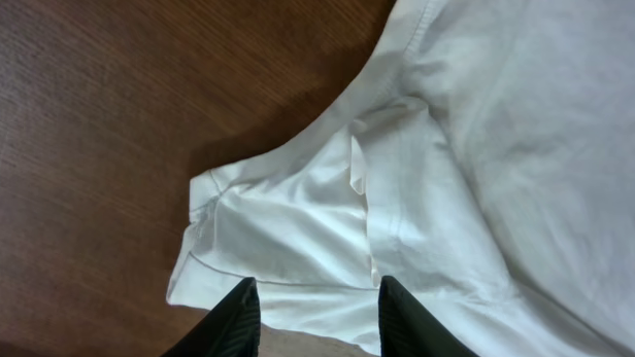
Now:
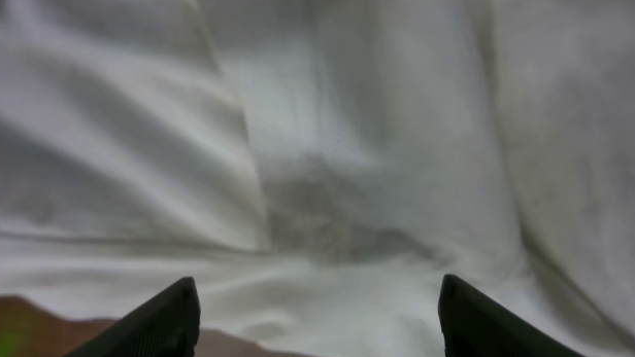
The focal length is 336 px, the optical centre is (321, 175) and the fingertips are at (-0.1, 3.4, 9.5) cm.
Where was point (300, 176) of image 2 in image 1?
[389, 247]
